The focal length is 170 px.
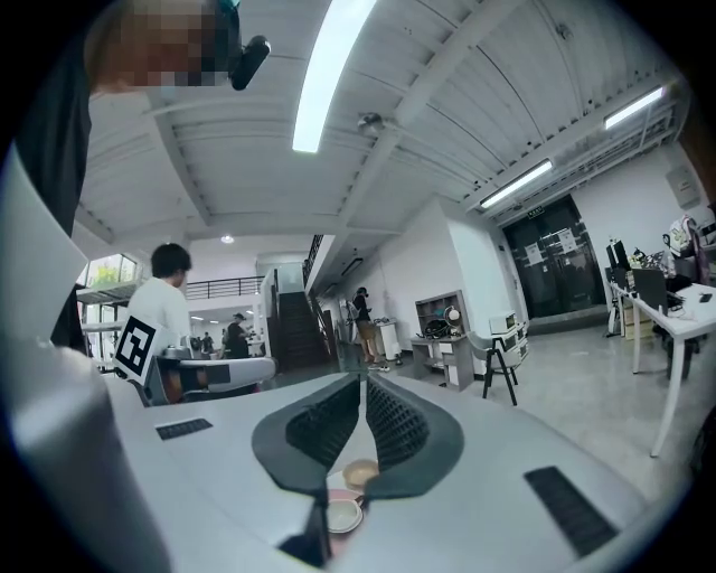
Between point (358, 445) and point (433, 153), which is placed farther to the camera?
point (433, 153)

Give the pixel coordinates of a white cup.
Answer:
(341, 514)

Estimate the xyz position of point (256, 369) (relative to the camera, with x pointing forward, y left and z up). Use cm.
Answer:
(17.3, 12.6, -9.5)

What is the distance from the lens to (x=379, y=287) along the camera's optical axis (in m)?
4.411

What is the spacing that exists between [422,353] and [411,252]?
6.349ft

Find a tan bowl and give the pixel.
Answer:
[360, 472]

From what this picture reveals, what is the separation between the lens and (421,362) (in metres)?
2.832

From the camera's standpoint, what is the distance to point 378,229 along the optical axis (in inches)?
126.46

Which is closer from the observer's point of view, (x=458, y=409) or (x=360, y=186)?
(x=458, y=409)

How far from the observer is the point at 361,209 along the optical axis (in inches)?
110.23

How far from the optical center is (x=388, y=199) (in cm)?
263.1

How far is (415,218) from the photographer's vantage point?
3053 millimetres

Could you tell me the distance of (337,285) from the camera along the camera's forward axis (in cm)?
578.0

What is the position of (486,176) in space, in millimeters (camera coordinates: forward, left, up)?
(2166, -2083, 1931)

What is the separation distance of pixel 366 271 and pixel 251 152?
402.1 cm

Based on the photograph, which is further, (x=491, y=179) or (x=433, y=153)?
(x=491, y=179)

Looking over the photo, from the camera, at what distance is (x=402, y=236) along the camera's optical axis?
3.455 m

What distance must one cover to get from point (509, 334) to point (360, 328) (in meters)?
2.735

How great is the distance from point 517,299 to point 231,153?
5784mm
